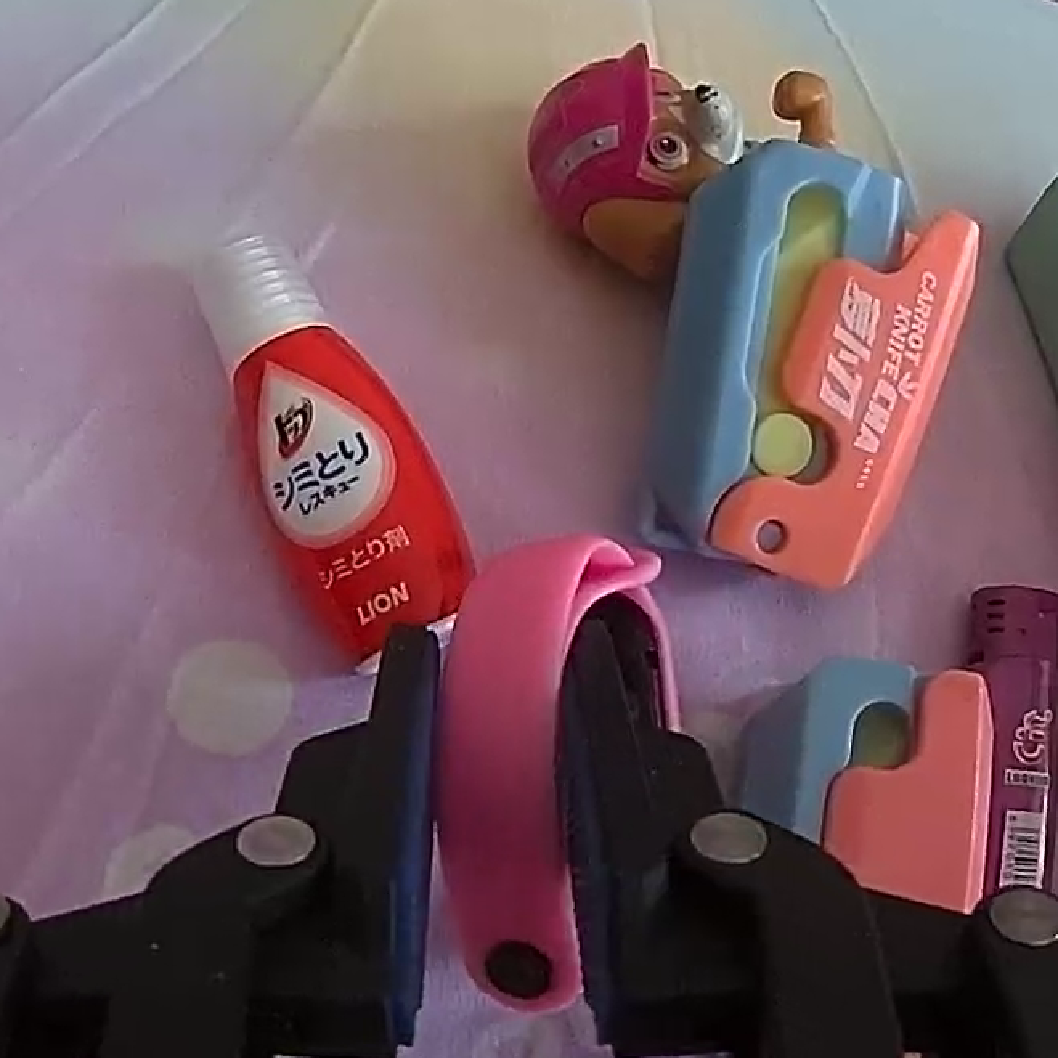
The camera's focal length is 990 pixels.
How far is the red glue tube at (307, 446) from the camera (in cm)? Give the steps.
Real size ≈ 2.5 cm
Edges: (252, 475), (397, 402)
Size in the image = √((397 − 252)² + (475 − 402)²) = 162 px
Depth = focal length × real size / size in the image = 990 × 2.5 / 162 = 15.3 cm
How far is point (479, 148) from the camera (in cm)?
20.0
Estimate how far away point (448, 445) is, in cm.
16.6
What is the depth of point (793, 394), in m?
0.151
